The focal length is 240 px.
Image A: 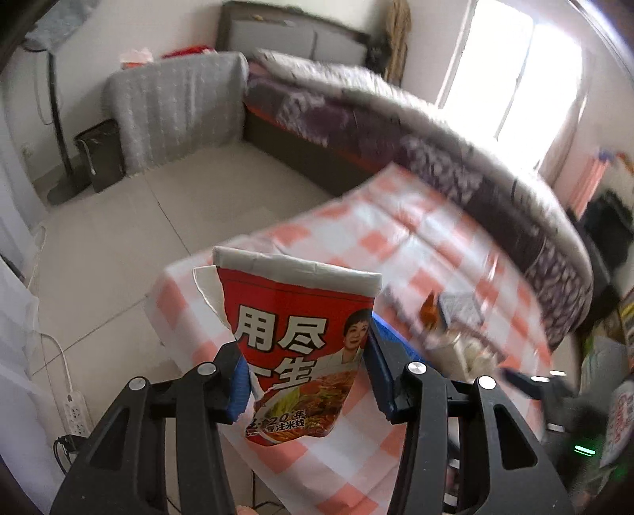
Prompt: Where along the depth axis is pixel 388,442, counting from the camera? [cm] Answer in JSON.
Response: {"estimate_cm": 21.4}

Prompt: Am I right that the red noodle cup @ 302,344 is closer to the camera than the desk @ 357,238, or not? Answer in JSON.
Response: {"estimate": true}

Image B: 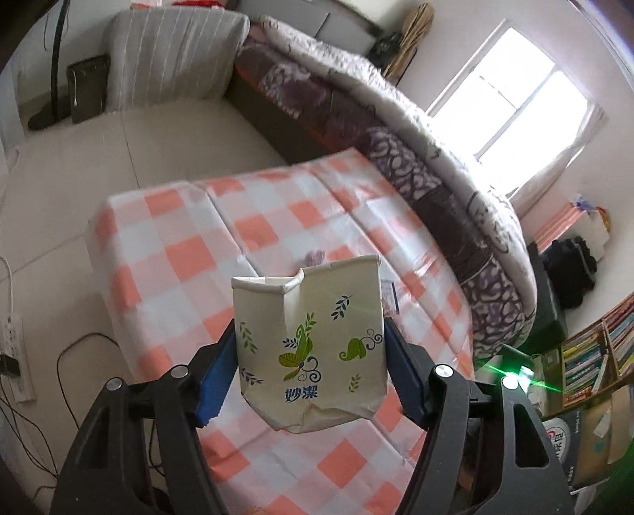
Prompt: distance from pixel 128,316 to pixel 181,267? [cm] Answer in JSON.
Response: {"estimate_cm": 9.5}

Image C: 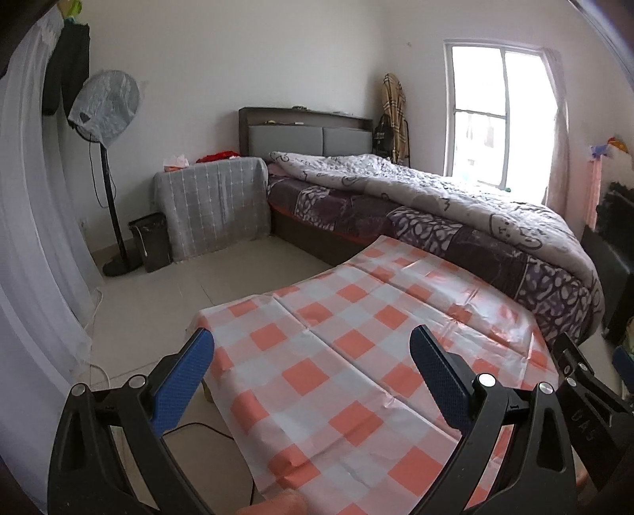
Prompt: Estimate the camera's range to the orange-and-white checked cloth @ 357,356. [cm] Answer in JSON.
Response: {"estimate_cm": 39.1}

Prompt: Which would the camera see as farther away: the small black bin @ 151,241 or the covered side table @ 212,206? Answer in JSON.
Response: {"estimate": "covered side table"}

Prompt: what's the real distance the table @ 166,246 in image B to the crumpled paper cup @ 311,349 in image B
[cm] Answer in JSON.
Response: {"estimate_cm": 27.8}

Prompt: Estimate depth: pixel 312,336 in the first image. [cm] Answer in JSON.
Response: {"estimate_cm": 7.9}

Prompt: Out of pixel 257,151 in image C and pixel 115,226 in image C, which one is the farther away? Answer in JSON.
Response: {"estimate": "pixel 257,151 in image C"}

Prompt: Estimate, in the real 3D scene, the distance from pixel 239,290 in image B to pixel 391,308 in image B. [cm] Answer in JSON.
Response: {"estimate_cm": 33.1}

